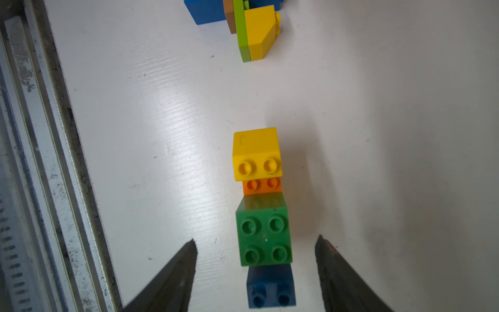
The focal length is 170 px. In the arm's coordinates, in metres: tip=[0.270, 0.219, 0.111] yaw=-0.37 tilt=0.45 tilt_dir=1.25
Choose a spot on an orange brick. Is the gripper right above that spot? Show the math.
Orange brick: at (262, 186)
Going straight down, the gripper lands at: (253, 238)
Offset right in the picture ~ 0.006 m
Offset up in the picture ~ 0.026 m
Picture right, in the arm's axes = (cos(yaw), sin(yaw)) = (cos(-0.37), sin(-0.37)) = (0.932, -0.362)
Picture up, in the arm's axes = (-sin(yaw), cos(yaw)) = (0.362, 0.932)
Move = offset right * picture right + offset up * picture up = 0.006 * (0.932, -0.362) + 0.026 * (0.362, 0.932) = (0.015, 0.022) m
New position = tip + move = (0.270, 0.219) + (0.015, 0.022) = (0.285, 0.241) m
Length of the move = sqrt(0.015**2 + 0.022**2) = 0.027 m
Lined up (within 0.02 m)? 0.027 >= 0.02, so no
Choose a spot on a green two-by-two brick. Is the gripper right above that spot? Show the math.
Green two-by-two brick: at (263, 233)
Going straight down, the gripper lands at: (253, 238)
Offset right in the picture ~ 0.006 m
Offset up in the picture ~ 0.003 m
Picture right, in the arm's axes = (cos(yaw), sin(yaw)) = (cos(-0.37), sin(-0.37)) = (0.932, -0.362)
Picture up, in the arm's axes = (-sin(yaw), cos(yaw)) = (0.362, 0.932)
Move = offset right * picture right + offset up * picture up = 0.006 * (0.932, -0.362) + 0.003 * (0.362, 0.932) = (0.007, 0.001) m
New position = tip + move = (0.270, 0.219) + (0.007, 0.001) = (0.277, 0.220) m
Length of the move = sqrt(0.007**2 + 0.001**2) = 0.007 m
Lined up (within 0.02 m)? 0.007 < 0.02, so yes
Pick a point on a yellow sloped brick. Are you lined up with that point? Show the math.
Yellow sloped brick: at (255, 150)
Going straight down, the gripper lands at: (253, 238)
Offset right in the picture ~ 0.001 m
Offset up in the picture ~ 0.052 m
Picture right, in the arm's axes = (cos(yaw), sin(yaw)) = (cos(-0.37), sin(-0.37)) = (0.932, -0.362)
Picture up, in the arm's axes = (-sin(yaw), cos(yaw)) = (0.362, 0.932)
Move = offset right * picture right + offset up * picture up = 0.001 * (0.932, -0.362) + 0.052 * (0.362, 0.932) = (0.020, 0.048) m
New position = tip + move = (0.270, 0.219) + (0.020, 0.048) = (0.290, 0.267) m
Length of the move = sqrt(0.020**2 + 0.048**2) = 0.052 m
Lined up (within 0.02 m)? 0.052 >= 0.02, so no
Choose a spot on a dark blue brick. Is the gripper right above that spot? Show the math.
Dark blue brick: at (269, 286)
Going straight down, the gripper lands at: (253, 238)
Offset right in the picture ~ 0.011 m
Offset up in the picture ~ -0.034 m
Picture right, in the arm's axes = (cos(yaw), sin(yaw)) = (cos(-0.37), sin(-0.37)) = (0.932, -0.362)
Picture up, in the arm's axes = (-sin(yaw), cos(yaw)) = (0.362, 0.932)
Move = offset right * picture right + offset up * picture up = 0.011 * (0.932, -0.362) + (-0.034) * (0.362, 0.932) = (-0.002, -0.036) m
New position = tip + move = (0.270, 0.219) + (-0.002, -0.036) = (0.268, 0.183) m
Length of the move = sqrt((-0.002)**2 + (-0.036)**2) = 0.036 m
Lined up (within 0.02 m)? 0.036 >= 0.02, so no
